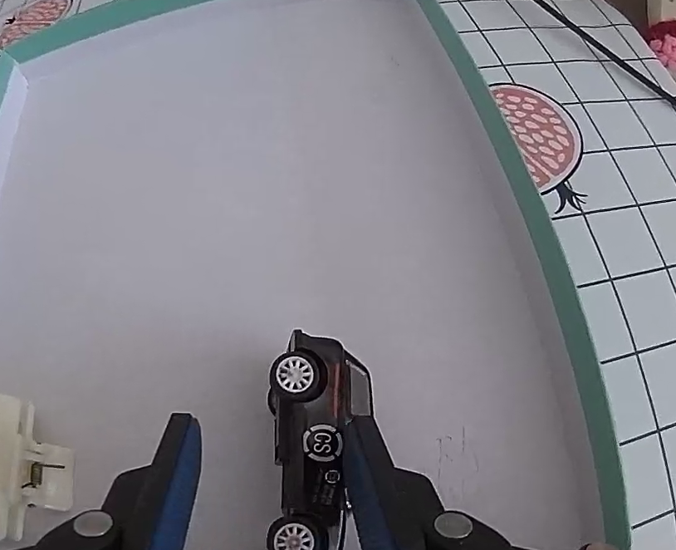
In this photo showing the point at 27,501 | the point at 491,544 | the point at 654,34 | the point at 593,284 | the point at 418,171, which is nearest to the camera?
the point at 491,544

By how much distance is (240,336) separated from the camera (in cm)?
17.5

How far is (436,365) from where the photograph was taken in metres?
0.17

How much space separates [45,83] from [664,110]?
0.34m

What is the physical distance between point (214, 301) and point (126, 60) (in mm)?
161

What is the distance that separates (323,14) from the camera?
9.81 inches

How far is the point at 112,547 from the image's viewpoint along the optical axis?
6.7 centimetres

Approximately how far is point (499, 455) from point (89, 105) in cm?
24.8

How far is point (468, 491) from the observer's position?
5.82 inches

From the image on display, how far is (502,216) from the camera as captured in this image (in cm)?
18.7

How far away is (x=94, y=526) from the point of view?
7.0 centimetres

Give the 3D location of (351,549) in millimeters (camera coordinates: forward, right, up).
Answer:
(142, 6, -84)

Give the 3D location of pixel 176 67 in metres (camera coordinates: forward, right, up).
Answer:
(0.240, -0.081, 0.108)

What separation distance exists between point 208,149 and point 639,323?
0.19 meters

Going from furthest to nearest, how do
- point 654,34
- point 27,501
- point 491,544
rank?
point 654,34 > point 27,501 > point 491,544

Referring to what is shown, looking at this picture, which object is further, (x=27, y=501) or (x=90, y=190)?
(x=90, y=190)

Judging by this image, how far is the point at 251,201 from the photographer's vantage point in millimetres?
199

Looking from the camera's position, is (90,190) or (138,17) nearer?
(90,190)

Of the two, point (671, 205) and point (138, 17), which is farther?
point (138, 17)

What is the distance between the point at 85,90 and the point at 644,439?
30.5 cm

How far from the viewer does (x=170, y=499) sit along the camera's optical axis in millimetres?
83

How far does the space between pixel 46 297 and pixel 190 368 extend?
7.5 centimetres

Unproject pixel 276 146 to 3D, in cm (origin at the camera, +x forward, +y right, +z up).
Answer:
(21.1, -2.5, 5.4)
